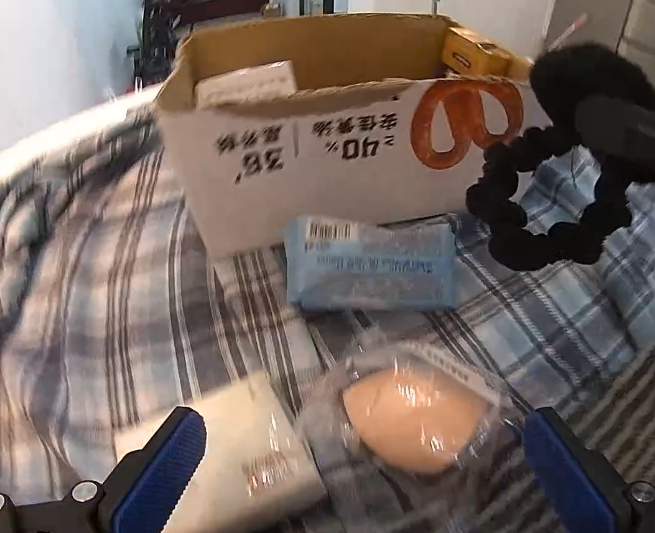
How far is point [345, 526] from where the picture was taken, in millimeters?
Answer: 122 mm
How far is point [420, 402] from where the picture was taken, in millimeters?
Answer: 120 mm
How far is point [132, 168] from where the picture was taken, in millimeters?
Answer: 277 mm
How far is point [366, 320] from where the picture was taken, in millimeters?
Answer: 187 mm
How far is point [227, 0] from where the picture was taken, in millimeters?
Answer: 3107 mm
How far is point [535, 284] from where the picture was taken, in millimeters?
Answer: 199 mm
